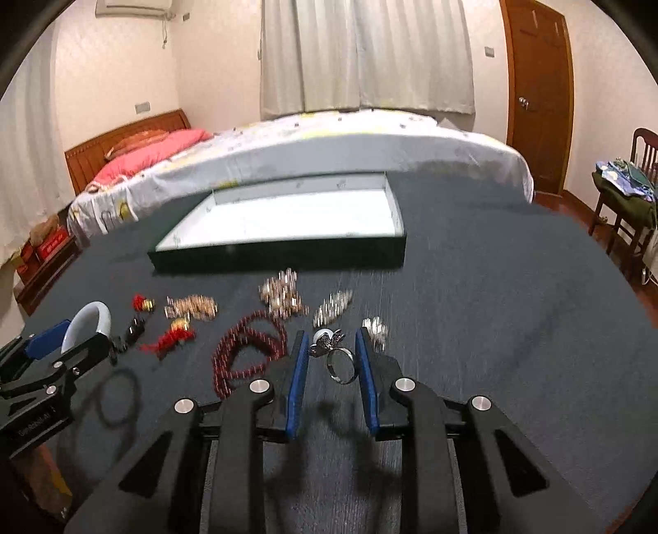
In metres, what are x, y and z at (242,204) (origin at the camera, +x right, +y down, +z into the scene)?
(-0.162, -0.130, 0.424)

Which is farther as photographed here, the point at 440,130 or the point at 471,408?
the point at 440,130

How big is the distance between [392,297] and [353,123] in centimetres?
80.8

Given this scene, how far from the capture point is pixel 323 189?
1.351 ft

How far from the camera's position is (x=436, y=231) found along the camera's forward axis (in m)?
0.29

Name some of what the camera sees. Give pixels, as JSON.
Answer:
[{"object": "silver ring", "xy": [339, 362]}]

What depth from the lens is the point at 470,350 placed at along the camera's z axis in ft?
0.54

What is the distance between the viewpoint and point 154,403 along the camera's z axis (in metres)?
0.15

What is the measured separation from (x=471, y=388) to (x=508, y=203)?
1.178 ft

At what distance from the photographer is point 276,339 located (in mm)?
187

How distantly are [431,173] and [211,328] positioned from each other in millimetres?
568

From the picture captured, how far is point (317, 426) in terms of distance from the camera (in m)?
0.14

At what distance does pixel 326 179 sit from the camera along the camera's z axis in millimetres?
402

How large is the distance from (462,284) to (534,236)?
0.598 ft

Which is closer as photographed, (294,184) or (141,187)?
(294,184)

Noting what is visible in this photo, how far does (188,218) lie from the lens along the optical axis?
364mm

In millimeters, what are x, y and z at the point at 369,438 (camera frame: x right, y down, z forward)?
(22, 97, 127)
